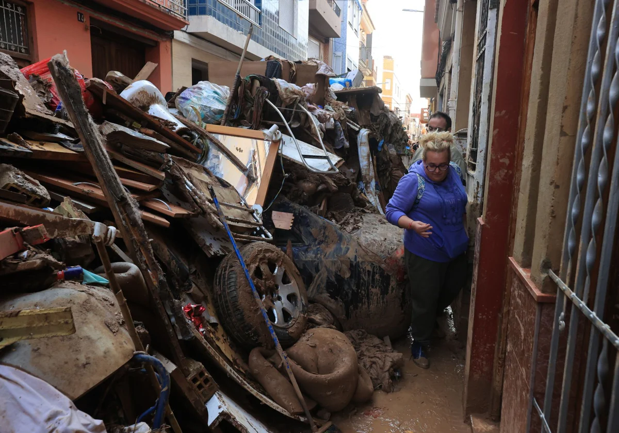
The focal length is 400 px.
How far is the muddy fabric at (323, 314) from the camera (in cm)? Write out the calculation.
Edge pixels: (307, 317), (334, 317)
Physical size ≈ 23.3 cm
Apparent size = 334 - 307 = 27 px
Distance from the camera = focal length × physical size / apparent size = 400 × 23.3 / 27 = 345.2 cm
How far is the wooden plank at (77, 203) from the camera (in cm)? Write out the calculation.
Edge pixels: (48, 192), (98, 210)
Physical size ≈ 33.9 cm
Apparent size = √((98 - 48)² + (210 - 192)²) = 53 px
Distance from the camera = focal length × physical size / apparent size = 400 × 33.9 / 53 = 255.8 cm
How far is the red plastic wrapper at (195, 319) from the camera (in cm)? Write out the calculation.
Edge pixels: (201, 304), (201, 334)
Physical size ≈ 19.8 cm
Apparent size = 334 - 304 = 30 px
Distance from the camera = focal length × physical size / apparent size = 400 × 19.8 / 30 = 264.0 cm
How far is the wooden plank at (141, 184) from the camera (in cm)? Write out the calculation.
Edge pixels: (120, 180), (157, 188)
Physical size ≈ 27.8 cm
Apparent size = √((157 - 120)² + (188 - 180)²) = 38 px
Distance from the camera = focal length × physical size / apparent size = 400 × 27.8 / 38 = 292.6 cm
